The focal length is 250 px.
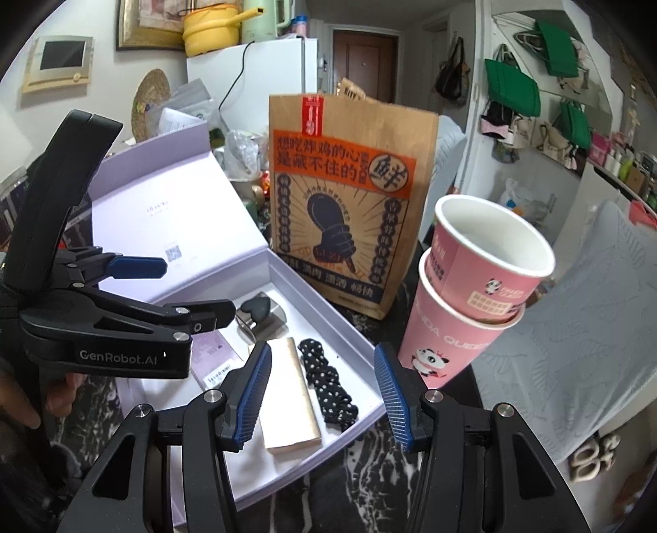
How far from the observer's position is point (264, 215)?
0.440 meters

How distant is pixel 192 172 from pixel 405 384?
0.388 metres

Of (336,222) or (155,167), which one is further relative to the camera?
(155,167)

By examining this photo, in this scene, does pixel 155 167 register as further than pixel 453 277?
Yes

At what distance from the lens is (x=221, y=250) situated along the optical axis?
0.283 m

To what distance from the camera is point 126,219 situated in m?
0.262

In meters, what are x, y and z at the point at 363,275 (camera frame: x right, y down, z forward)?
(0.042, -0.005, 0.264)

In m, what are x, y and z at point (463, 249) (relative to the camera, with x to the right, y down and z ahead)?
(0.072, -0.016, 0.116)

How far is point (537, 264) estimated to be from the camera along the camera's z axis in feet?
0.388

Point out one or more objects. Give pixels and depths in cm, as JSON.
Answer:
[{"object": "black polka-dot scrunchie", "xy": [327, 383], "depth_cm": 21.1}]

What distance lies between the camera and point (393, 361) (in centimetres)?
10.1

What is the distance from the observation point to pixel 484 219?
0.156m

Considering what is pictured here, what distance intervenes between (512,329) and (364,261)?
0.579 m

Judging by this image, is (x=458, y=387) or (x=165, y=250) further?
(x=165, y=250)

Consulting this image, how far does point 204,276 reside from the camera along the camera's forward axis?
0.872 ft

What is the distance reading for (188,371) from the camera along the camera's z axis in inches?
3.61

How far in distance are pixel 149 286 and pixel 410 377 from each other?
0.276 meters

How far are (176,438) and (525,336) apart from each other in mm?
741
